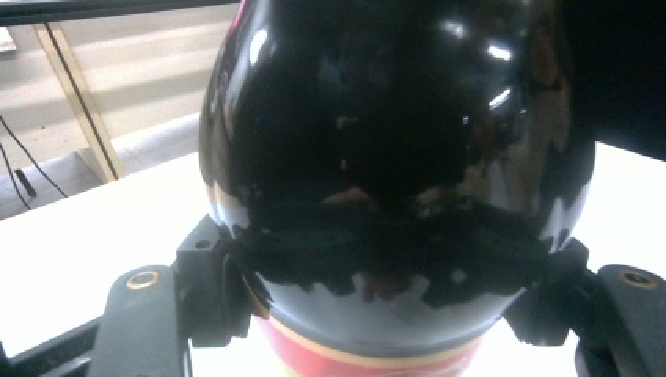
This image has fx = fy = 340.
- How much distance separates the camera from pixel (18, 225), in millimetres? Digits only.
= 297
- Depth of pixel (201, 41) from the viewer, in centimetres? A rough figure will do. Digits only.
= 137
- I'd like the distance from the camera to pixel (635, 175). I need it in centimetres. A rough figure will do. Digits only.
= 34
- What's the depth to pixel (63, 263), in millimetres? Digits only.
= 240
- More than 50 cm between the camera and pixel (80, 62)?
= Yes
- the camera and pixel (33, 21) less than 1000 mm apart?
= Yes
